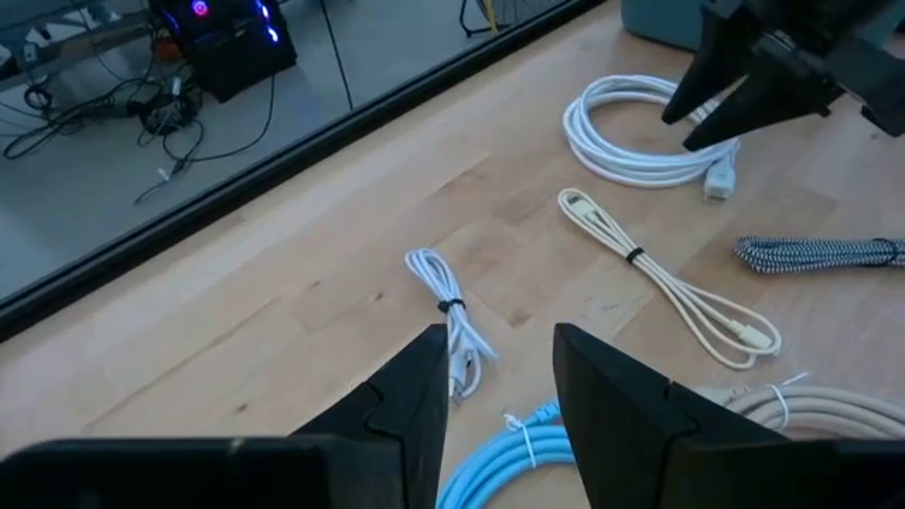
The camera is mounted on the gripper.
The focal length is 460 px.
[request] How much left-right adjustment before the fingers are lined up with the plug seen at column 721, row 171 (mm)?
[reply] 196 mm right.
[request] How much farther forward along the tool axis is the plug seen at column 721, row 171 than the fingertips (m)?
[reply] 0.261 m along the approach axis.
